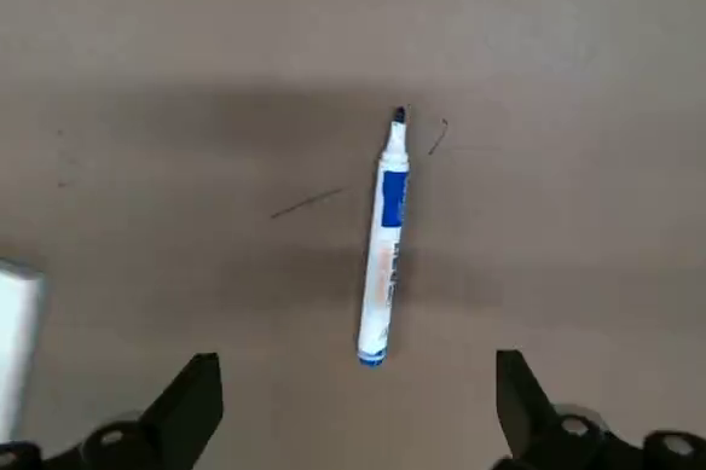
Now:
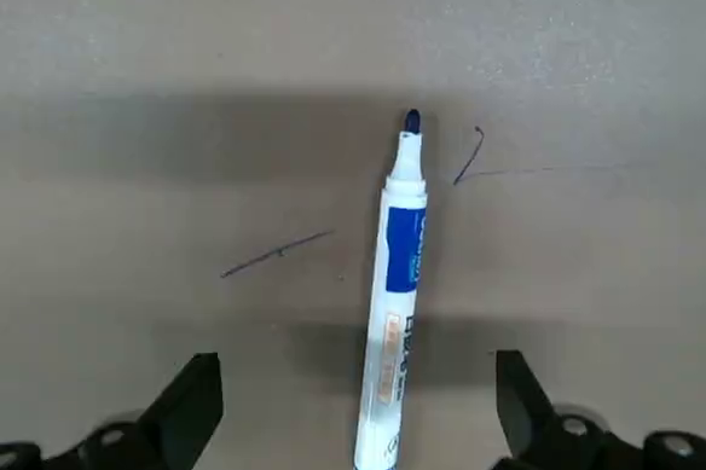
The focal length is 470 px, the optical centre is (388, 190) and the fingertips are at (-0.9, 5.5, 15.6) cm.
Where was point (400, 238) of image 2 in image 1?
[391, 192]
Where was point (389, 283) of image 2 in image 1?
[383, 222]
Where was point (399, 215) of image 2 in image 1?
[391, 176]
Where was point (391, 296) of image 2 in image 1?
[384, 231]
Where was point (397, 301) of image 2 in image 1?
[388, 234]
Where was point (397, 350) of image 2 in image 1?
[387, 267]
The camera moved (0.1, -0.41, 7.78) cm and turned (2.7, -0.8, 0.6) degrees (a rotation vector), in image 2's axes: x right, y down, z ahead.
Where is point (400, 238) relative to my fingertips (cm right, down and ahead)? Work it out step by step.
Match in image 1: (391, 192)
Lens distortion: small
With the camera's turn undone = (391, 192) rotated by (-2.7, 0.8, -0.6) degrees = (398, 214)
Disparity in y = 214 - 238 = -24 px
Pixels from centre = 214 - 190 = 24 px
Depth = (focal length · move down - pixels from centre · move ahead) / disparity = (470 · (-0.41) - 24 · 7.78) / (-24) = (-192.7 - 186.72) / (-24) = -379.42 / (-24) = 15.8 cm
Right of the camera = (x - centre x) · depth / focal length = (400 - 388) · 15.8 / 470 = 0.4 cm
Down from the camera = (y - centre y) · depth / focal length = (238 - 190) · 15.8 / 470 = 1.6 cm
From the fingertips = (right, down, depth) - fingertips = (0.4, 1.6, 15.8) - (-0.9, 5.5, 15.6) = (1.3, -3.9, 0.2) cm
Is that point where the fingertips would close? no
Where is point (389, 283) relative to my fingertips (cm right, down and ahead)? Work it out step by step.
Match in image 1: (383, 222)
Lens distortion: small
With the camera's turn undone = (383, 222) rotated by (-2.7, 0.8, -0.6) degrees = (390, 244)
Disparity in y = 244 - 283 = -39 px
Pixels from centre = 244 - 190 = 54 px
Depth = (focal length · move down - pixels from centre · move ahead) / disparity = (470 · (-0.41) - 54 · 7.78) / (-39) = (-192.7 - 420.12) / (-39) = -612.82 / (-39) = 15.7 cm
Right of the camera = (x - centre x) · depth / focal length = (389 - 388) · 15.7 / 470 = 0.0 cm
Down from the camera = (y - centre y) · depth / focal length = (283 - 190) · 15.7 / 470 = 3.1 cm
From the fingertips = (right, down, depth) - fingertips = (0.0, 3.1, 15.7) - (-0.9, 5.5, 15.6) = (0.9, -2.4, 0.1) cm
Is that point where the fingertips would close? no
